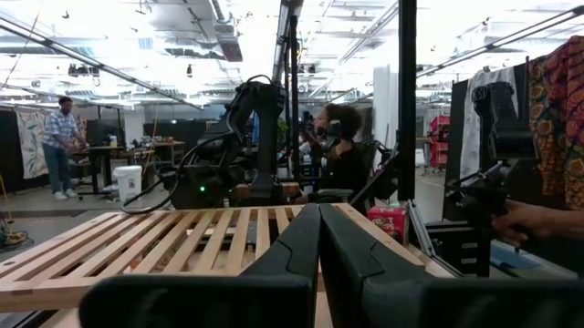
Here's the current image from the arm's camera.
Comparing pixel column 506, row 59 and pixel column 335, row 248, the smaller distance from the camera belongs to pixel column 335, row 248.
The camera depth at pixel column 178, row 203 is 50 centimeters.
Looking through the camera, pixel column 151, row 56 is about 492 centimeters away.
From where the picture was taken, pixel column 87, row 99 is about 506 centimeters away.
A string stretched from pixel column 335, row 248 to pixel column 178, row 203 would measure 47 centimeters.
From the viewpoint of this photo, pixel column 52, row 70 is 475 centimeters away.
The distance from the camera to pixel column 408, row 98 is 75 centimeters.
distance from pixel column 506, row 59 to pixel column 87, row 99 is roughly 681 centimeters
